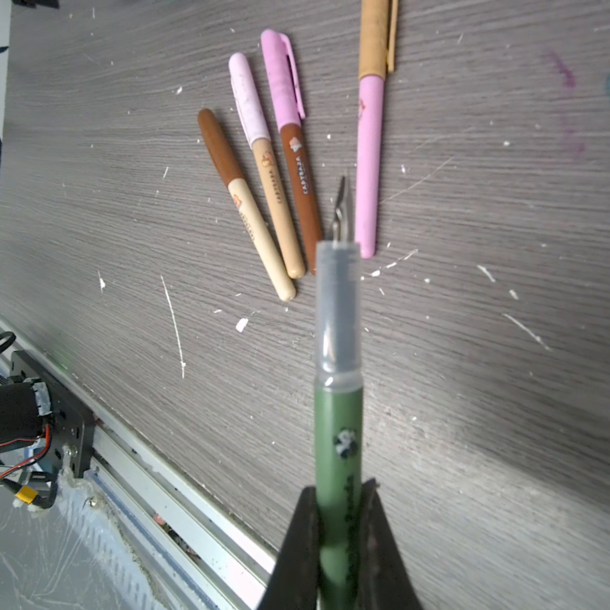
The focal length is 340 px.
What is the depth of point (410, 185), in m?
0.164
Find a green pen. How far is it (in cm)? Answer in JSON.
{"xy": [347, 395], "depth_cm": 8.5}
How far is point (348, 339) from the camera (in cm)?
8.4
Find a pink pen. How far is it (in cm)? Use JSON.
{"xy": [368, 183], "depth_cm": 16.6}
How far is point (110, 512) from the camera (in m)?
0.298
